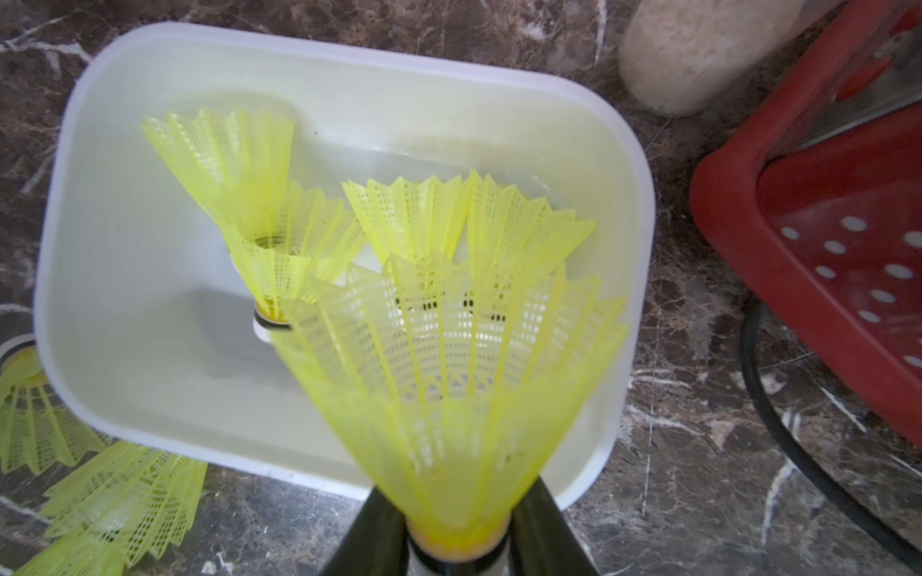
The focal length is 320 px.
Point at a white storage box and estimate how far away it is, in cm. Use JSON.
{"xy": [158, 363], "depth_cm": 16.8}
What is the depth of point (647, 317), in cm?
18.2
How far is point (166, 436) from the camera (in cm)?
13.2
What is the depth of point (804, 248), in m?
0.134
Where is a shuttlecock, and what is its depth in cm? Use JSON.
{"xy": [411, 217], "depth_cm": 14.7}
